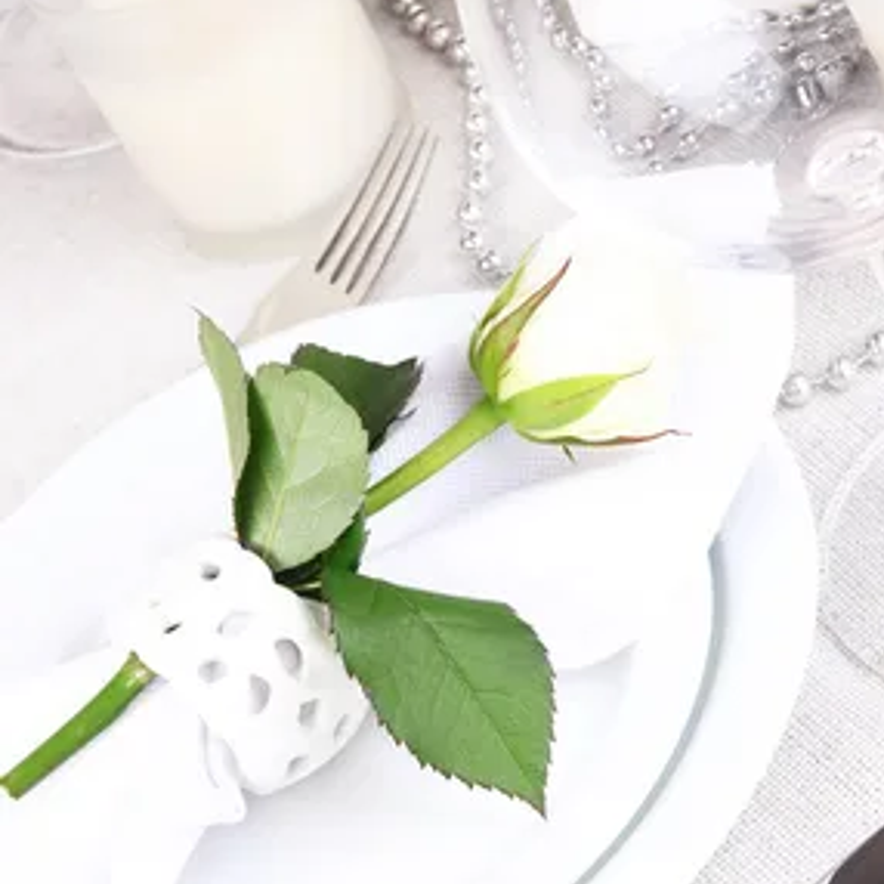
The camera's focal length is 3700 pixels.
> distance from camera to the wine glass located at (808, 69)? Use a full sentence.
The distance from the camera to the wine glass located at (808, 69) is 583 mm.
> What's the z-distance of the silver fork from the camera? Use a full sentence.
The silver fork sits 768 mm from the camera.
> How far is the white perforated ceramic ornament from where the picture was taken? Use a full sentence.
The camera is separated from the white perforated ceramic ornament by 609 mm.
> What is the depth value of the point at (561, 613)? Use a full sentence.
From the look of it, the point at (561, 613) is 632 mm from the camera.
> what depth is the point at (366, 381) at
Use a full sentence.
The distance from the camera to the point at (366, 381) is 667 mm.
